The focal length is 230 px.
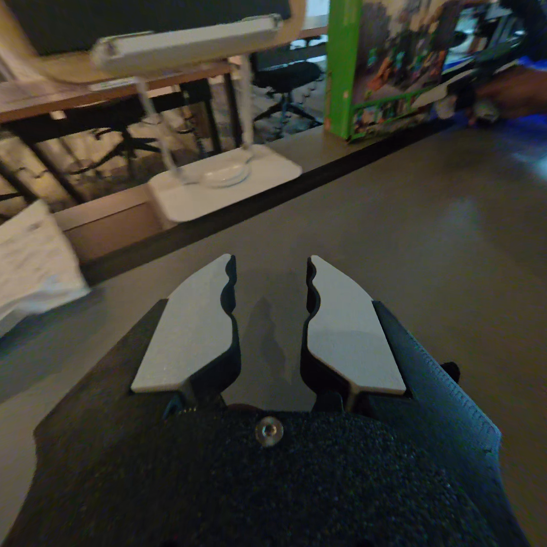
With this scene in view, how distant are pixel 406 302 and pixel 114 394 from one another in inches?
8.93

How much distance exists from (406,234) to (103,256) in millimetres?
370

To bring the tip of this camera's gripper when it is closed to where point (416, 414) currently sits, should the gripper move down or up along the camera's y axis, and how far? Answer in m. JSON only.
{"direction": "down", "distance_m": 0.044}

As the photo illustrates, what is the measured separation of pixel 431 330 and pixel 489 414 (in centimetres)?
6.3

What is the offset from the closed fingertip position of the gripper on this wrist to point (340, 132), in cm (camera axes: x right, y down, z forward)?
(12.8, -25.9, 29.2)

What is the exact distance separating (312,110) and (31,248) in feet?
10.194

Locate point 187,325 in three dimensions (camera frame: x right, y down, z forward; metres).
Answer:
(-0.030, 0.018, 0.079)

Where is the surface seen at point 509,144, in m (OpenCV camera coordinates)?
(0.404, -0.220, 0.392)

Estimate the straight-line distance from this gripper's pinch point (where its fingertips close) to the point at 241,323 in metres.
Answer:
0.093

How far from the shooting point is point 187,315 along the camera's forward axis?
84 mm

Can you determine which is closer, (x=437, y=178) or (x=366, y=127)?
(x=437, y=178)

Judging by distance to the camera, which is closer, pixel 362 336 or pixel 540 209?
pixel 362 336

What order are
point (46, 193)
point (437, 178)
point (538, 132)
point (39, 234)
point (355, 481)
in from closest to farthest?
point (355, 481), point (39, 234), point (437, 178), point (538, 132), point (46, 193)

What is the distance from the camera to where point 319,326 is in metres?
0.080

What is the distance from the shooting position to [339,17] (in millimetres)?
344

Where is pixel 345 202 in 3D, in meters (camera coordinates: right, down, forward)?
(0.101, -0.099, 0.321)

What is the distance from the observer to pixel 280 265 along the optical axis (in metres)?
0.254

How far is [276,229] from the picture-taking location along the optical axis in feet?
0.969

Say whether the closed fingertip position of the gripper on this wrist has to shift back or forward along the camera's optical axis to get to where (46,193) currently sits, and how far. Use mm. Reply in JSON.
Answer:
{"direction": "forward", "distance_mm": 1708}

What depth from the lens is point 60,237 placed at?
26.0 centimetres

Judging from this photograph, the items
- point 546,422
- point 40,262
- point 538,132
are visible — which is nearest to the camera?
point 546,422

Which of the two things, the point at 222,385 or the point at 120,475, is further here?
the point at 222,385

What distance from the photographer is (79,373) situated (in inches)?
7.61

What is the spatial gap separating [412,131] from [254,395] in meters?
0.551

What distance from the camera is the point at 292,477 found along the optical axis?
4.3cm

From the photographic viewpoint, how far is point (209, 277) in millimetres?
104

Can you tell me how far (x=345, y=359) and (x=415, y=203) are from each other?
0.316 m
